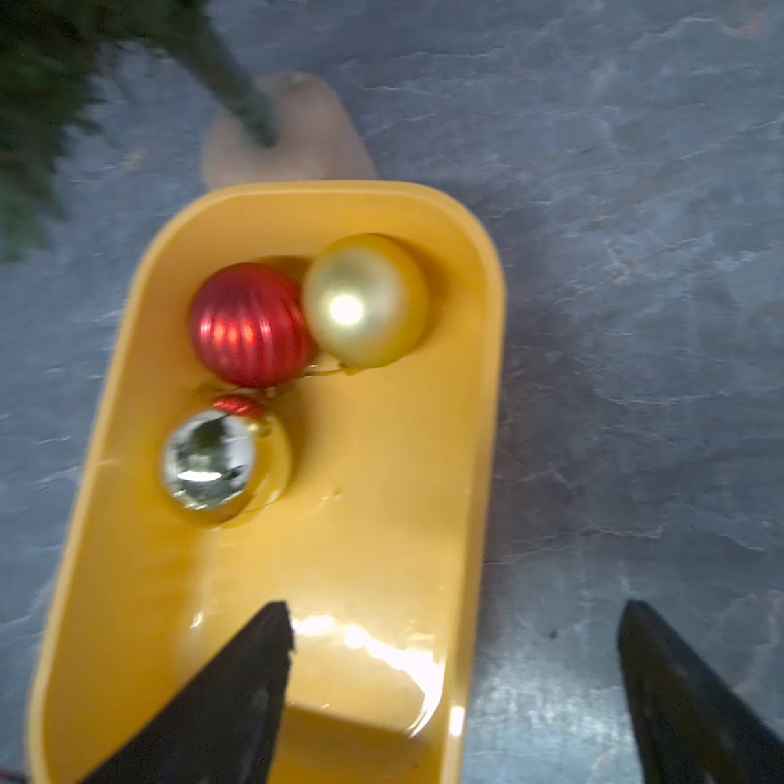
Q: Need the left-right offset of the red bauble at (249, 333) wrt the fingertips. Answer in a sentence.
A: The sideways correction needed to align the end effector with the red bauble at (249, 333) is 9.5 cm to the left.
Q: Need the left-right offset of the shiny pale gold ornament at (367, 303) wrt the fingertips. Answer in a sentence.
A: The sideways correction needed to align the end effector with the shiny pale gold ornament at (367, 303) is 3.8 cm to the left.
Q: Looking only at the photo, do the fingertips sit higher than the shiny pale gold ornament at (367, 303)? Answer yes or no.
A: No.
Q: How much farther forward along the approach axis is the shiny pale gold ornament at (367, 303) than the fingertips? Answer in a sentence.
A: Along where the gripper points, the separation between its tips and the shiny pale gold ornament at (367, 303) is 12.3 cm.
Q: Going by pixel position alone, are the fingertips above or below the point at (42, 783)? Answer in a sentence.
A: In the picture, the fingertips are above the point at (42, 783).
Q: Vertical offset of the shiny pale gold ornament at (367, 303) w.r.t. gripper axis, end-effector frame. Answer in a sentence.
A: In the gripper's frame, the shiny pale gold ornament at (367, 303) sits relative to its pointing line, up or down, at 3.0 cm up.
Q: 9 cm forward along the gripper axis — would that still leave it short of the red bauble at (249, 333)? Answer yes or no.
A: Yes
